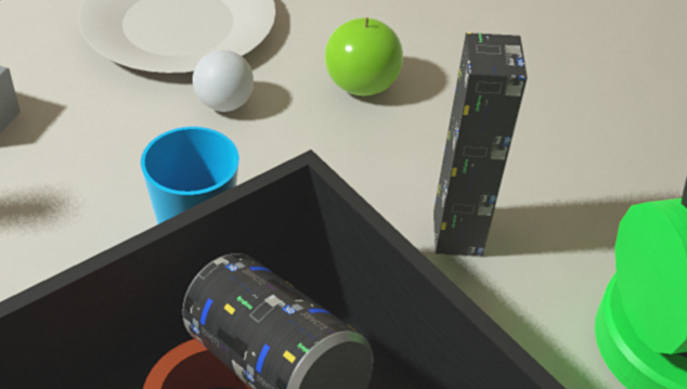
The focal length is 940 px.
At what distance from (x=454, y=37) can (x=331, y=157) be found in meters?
0.227

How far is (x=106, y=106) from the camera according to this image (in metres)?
0.886

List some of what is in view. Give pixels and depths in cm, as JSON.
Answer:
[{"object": "ball", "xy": [223, 80], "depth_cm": 84.9}, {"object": "can", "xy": [279, 341], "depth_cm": 54.7}, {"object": "plate", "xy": [175, 13], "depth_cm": 98.8}]

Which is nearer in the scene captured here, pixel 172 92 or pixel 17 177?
pixel 17 177

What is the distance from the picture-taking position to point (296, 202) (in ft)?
2.276

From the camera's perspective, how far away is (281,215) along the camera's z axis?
0.691 metres

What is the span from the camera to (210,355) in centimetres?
64.7

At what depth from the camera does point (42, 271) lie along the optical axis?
2.444ft

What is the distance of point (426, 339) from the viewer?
2.109 feet

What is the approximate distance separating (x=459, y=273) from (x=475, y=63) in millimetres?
192

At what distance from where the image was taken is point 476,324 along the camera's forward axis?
584mm

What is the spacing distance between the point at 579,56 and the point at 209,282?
53.5 centimetres

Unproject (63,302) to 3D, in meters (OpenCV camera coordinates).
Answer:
(-0.179, 0.069, 0.596)

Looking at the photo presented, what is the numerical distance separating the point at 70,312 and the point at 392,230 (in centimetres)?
21.8

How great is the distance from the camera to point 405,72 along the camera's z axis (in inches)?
37.21

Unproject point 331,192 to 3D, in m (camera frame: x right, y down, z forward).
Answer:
(-0.009, -0.002, 0.664)
